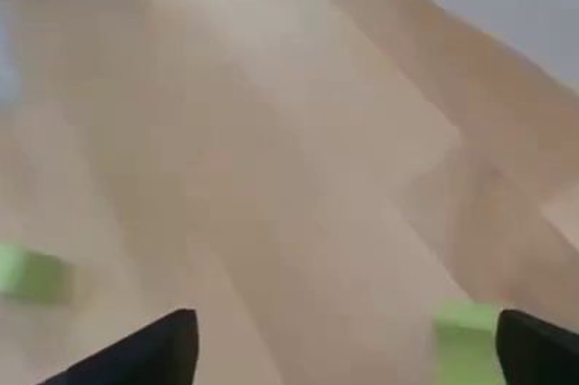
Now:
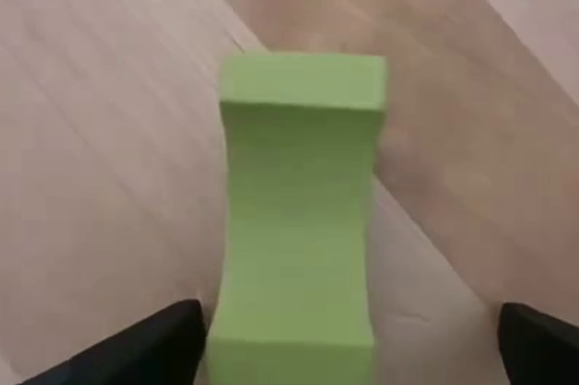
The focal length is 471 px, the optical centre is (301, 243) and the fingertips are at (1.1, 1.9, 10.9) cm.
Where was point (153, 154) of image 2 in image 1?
[406, 351]
